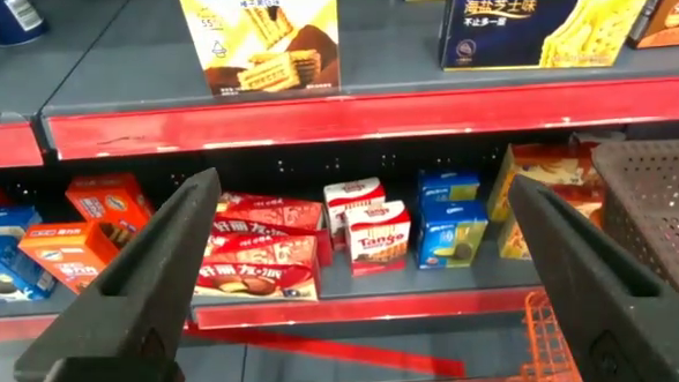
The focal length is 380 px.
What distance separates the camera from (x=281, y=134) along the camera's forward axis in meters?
0.342

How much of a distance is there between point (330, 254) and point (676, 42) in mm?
510

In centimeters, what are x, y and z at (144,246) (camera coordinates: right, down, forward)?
(-4.5, 1.3, 8.8)

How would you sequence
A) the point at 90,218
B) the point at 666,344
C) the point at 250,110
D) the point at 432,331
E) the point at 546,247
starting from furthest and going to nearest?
1. the point at 432,331
2. the point at 90,218
3. the point at 250,110
4. the point at 546,247
5. the point at 666,344

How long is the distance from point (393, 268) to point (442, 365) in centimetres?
41.8

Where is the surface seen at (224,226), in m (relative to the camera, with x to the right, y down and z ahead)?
(-0.191, 0.060, 0.636)

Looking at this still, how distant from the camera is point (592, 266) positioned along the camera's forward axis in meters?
0.083

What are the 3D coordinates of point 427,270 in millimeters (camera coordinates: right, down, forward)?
(154, 138, 655)

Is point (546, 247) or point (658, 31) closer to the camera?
point (546, 247)

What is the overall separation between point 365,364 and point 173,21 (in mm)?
825

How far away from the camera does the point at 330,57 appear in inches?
12.11

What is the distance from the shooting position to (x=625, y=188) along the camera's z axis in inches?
13.47

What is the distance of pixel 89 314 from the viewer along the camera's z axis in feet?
0.230

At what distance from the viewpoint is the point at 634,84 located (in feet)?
1.127

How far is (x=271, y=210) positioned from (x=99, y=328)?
21.80 inches

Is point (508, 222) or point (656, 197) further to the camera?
point (508, 222)

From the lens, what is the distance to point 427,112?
33.8 centimetres

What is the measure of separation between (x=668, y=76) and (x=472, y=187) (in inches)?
12.07

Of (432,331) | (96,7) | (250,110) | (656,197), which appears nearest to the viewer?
(250,110)

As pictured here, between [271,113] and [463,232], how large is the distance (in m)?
0.379

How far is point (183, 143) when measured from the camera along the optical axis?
1.133 ft

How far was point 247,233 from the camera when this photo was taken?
1.971ft

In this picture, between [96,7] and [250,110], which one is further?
[96,7]
